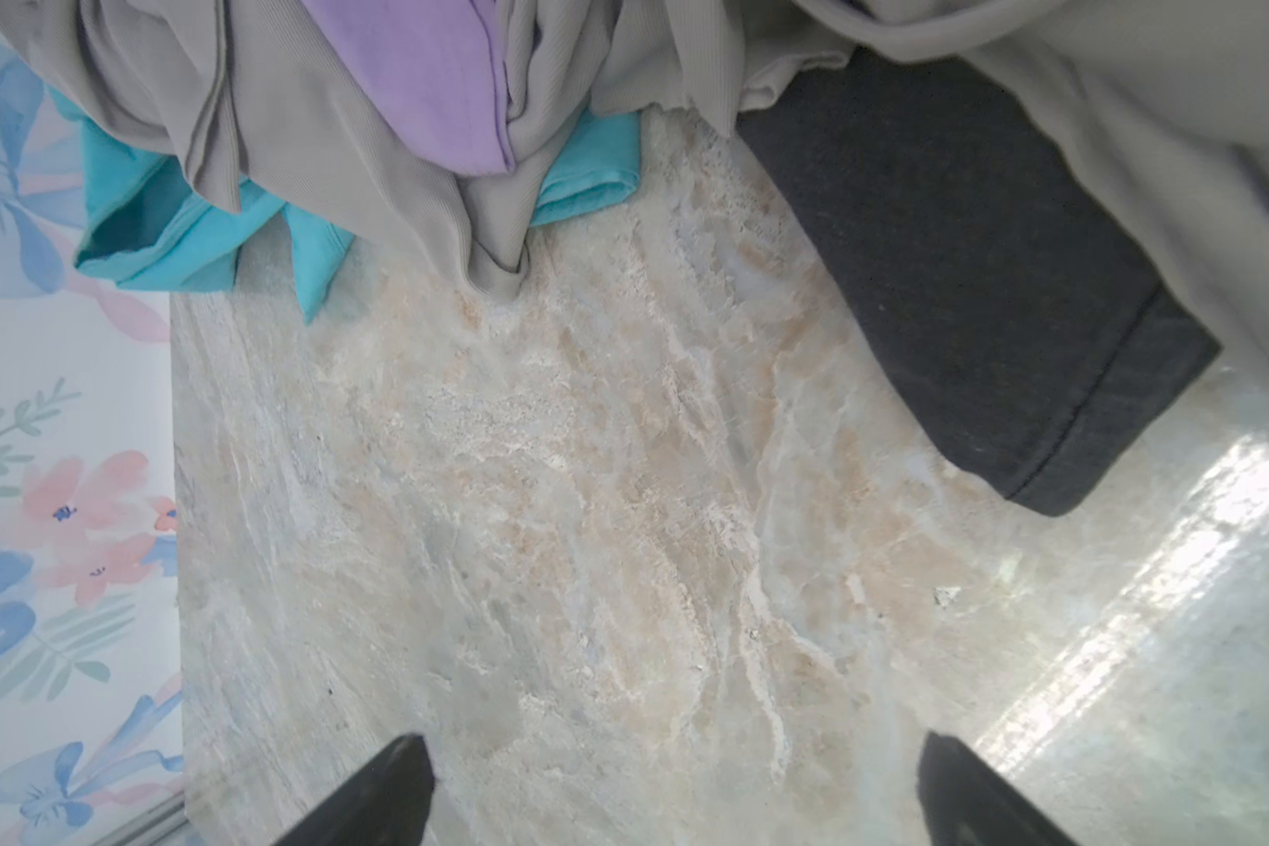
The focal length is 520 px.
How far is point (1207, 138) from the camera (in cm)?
9.0
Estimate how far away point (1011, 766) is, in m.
0.180
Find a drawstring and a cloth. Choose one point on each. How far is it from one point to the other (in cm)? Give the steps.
Drawstring: at (941, 36), depth ≈ 9.4 cm
Cloth: at (1028, 332), depth ≈ 12.5 cm
Gap in the image plane ≈ 5.6 cm
Depth gap = 12.5 - 9.4 = 3.1 cm
Straight-line distance = √(gap in the image plane² + depth gap²) = √(5.6² + 3.1²) = 6.4 cm
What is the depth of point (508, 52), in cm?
16.9
